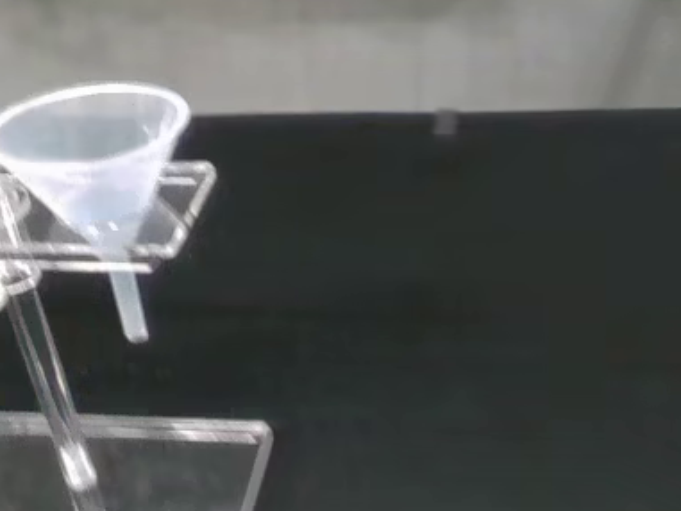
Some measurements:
Operator: I want to know how far the stand at (x=36, y=474) is from the camera. Answer in a sentence.
Robot: The camera is separated from the stand at (x=36, y=474) by 0.625 m.
Operator: What's the depth to the point at (x=274, y=442)? Answer in a sentence.
Robot: The point at (x=274, y=442) sits 0.632 m from the camera.
Operator: Depth reading at the point at (x=680, y=206)? Answer in a sentence.
Robot: By my estimate, the point at (x=680, y=206) is 0.801 m from the camera.
